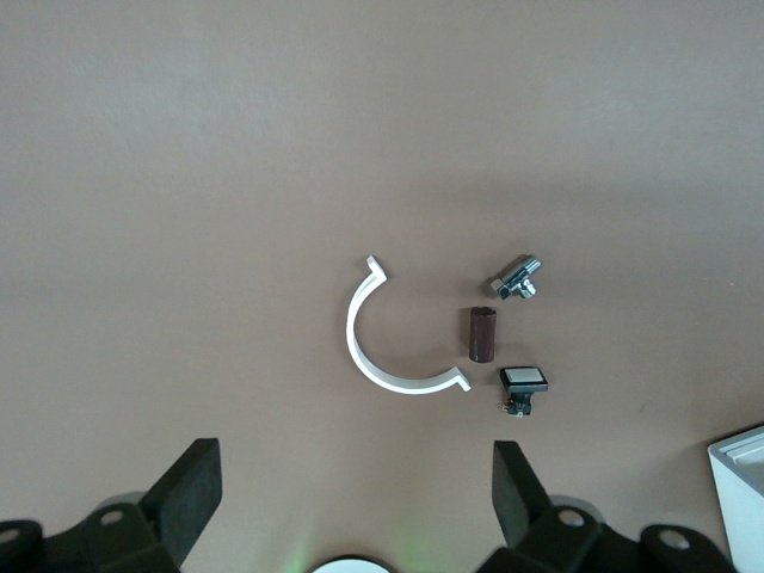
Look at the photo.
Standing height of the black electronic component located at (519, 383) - 3.3 centimetres.
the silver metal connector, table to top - 2.1 centimetres.
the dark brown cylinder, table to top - 2.5 centimetres.
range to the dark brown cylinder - 53.0 centimetres.
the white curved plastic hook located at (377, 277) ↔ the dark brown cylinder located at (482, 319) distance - 13.0 centimetres.
